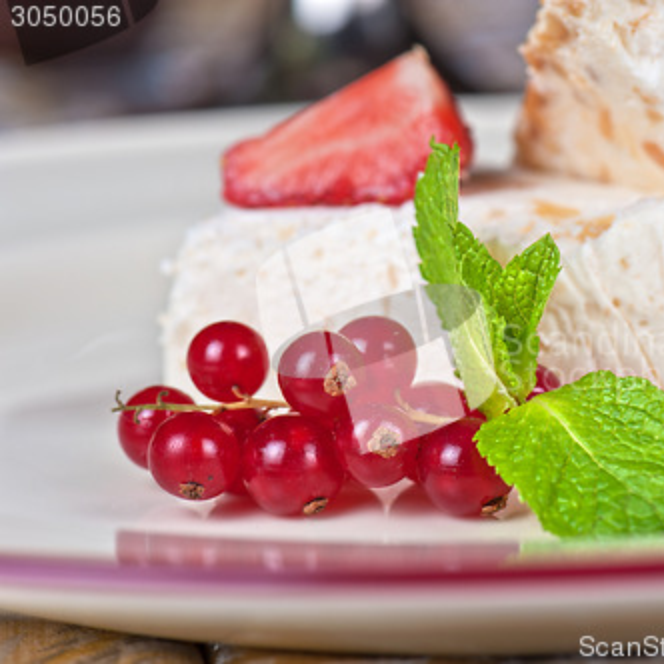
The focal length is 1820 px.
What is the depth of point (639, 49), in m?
0.191
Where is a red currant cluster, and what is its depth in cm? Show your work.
Location: (313, 425)
Edges: (117, 409), (557, 385)
Size in pixels = √((557 - 117)² + (409 - 385)²) = 441 px
Actual size ≈ 4.2 cm
Depth = focal length · actual size / size in pixels = 1820 · 4.2 / 441 = 17.3 cm
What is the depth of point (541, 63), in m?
0.203
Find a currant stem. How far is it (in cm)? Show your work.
Location: (199, 407)
Edges: (115, 407), (289, 407)
Size in pixels = 289 - 115 = 174 px
Actual size ≈ 1.7 cm
Depth = focal length · actual size / size in pixels = 1820 · 1.7 / 174 = 17.8 cm
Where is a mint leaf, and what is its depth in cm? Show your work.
Location: (461, 285)
Edges: (433, 145), (497, 415)
Size in pixels = √((497 - 433)² + (415 - 145)²) = 277 px
Actual size ≈ 2.6 cm
Depth = focal length · actual size / size in pixels = 1820 · 2.6 / 277 = 17.1 cm
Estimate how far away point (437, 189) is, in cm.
16.8
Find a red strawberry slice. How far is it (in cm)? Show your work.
Location: (351, 143)
Edges: (225, 195), (455, 103)
Size in pixels = √((455 - 225)² + (195 - 103)²) = 248 px
Actual size ≈ 2.8 cm
Depth = focal length · actual size / size in pixels = 1820 · 2.8 / 248 = 20.5 cm
